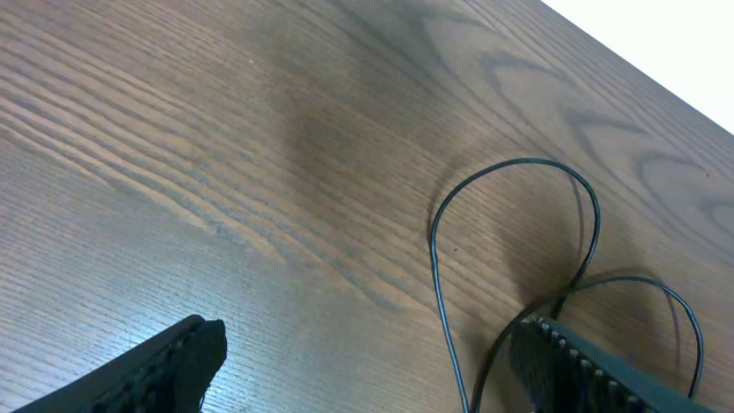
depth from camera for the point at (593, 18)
383 mm.
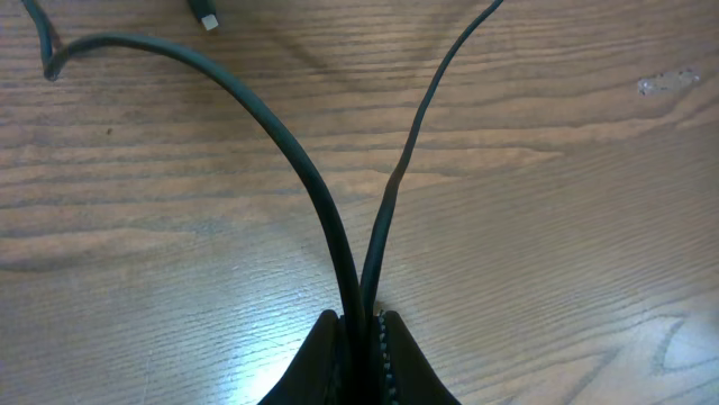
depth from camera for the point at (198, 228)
224 mm.
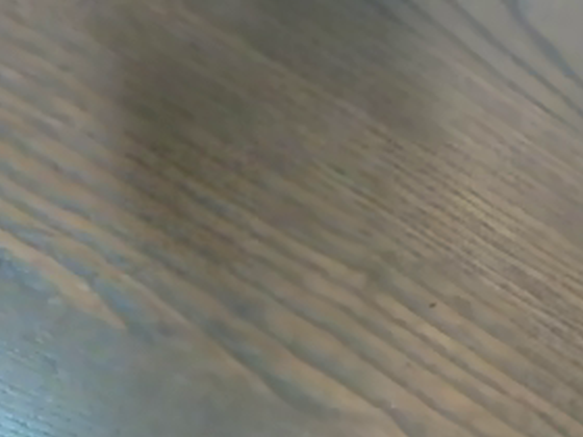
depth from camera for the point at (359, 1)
338 mm.
